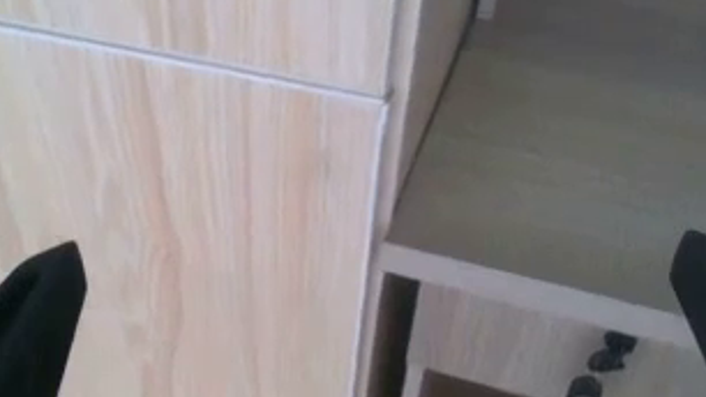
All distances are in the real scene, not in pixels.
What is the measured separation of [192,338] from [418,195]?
0.24m

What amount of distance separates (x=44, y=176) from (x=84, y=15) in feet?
0.50

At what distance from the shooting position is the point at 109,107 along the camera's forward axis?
0.50m

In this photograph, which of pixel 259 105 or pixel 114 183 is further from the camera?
pixel 114 183

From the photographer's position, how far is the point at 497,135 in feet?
1.98

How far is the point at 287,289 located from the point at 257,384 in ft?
0.45

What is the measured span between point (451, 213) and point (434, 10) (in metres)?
0.14

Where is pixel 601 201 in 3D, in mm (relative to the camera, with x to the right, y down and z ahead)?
(175, 5, 556)

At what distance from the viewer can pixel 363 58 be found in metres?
0.43

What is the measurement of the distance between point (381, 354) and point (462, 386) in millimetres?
462

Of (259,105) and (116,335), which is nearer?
(259,105)

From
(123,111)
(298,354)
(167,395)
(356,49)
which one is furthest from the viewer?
(167,395)

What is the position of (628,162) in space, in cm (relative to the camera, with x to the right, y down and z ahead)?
(20.4, -2.4, 59.0)

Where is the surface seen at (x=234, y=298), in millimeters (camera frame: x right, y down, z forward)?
(-95, 81, 593)

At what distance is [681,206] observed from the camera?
55.9 cm

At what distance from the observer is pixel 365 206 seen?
19.61 inches

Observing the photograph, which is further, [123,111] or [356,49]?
[123,111]

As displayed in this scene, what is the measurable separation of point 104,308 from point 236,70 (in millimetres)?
292

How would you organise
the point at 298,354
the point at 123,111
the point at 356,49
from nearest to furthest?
the point at 356,49 → the point at 123,111 → the point at 298,354

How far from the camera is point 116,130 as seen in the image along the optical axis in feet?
1.69

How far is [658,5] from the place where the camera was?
0.76 meters

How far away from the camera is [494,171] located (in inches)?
22.53

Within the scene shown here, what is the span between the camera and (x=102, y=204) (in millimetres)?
566
